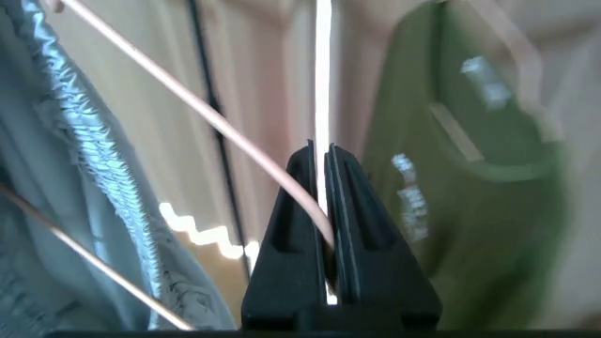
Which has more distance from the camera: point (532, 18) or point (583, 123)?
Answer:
point (583, 123)
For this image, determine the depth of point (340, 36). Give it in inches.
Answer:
20.5 inches
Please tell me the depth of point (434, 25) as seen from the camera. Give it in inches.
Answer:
14.1 inches
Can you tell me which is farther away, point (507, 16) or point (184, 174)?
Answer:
point (184, 174)
